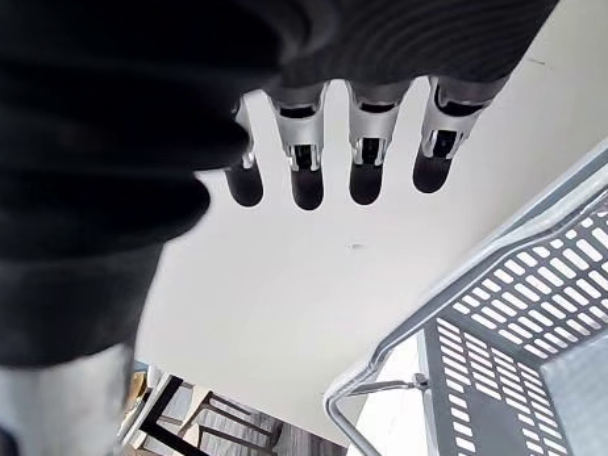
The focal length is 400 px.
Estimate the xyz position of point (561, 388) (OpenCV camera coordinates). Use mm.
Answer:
(271, 169, 406)

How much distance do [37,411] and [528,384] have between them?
0.476m

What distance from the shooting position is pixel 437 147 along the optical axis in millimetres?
147

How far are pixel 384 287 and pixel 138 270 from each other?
2.164 ft

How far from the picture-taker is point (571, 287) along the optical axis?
384 millimetres

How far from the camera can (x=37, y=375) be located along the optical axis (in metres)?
0.062

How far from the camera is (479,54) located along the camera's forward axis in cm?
8.0

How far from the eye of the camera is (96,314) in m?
0.062

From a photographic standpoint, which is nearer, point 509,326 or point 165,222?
point 165,222

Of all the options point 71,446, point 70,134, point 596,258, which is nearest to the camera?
point 70,134

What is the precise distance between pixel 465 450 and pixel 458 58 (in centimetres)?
31.6

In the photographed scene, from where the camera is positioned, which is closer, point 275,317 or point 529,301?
point 529,301

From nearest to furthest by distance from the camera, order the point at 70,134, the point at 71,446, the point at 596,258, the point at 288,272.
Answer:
1. the point at 70,134
2. the point at 71,446
3. the point at 596,258
4. the point at 288,272

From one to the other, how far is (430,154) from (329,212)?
19.23 inches

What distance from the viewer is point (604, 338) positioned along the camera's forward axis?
1.307 ft

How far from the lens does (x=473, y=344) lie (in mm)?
426

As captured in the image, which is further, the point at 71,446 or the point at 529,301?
the point at 529,301

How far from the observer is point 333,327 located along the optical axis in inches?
28.98

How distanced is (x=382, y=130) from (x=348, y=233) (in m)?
0.501

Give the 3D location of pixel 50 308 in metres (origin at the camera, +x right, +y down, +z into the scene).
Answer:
(-0.038, 0.012, 0.058)

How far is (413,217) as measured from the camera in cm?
63.5

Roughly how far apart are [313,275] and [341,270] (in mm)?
49

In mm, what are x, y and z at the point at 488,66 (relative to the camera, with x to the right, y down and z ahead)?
(37, -32, 83)
